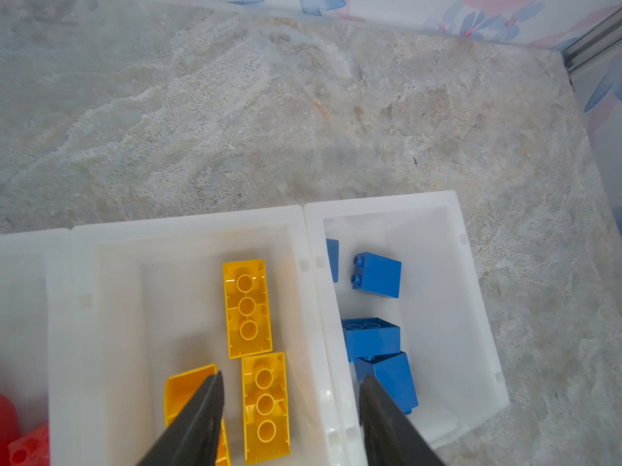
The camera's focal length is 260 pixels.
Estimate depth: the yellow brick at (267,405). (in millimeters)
182 mm
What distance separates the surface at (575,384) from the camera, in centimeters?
31.2 cm
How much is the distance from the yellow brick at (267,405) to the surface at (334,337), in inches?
3.2 in
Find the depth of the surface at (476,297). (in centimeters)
18.9 cm
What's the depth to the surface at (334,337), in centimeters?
15.1 cm
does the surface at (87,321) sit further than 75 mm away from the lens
Yes
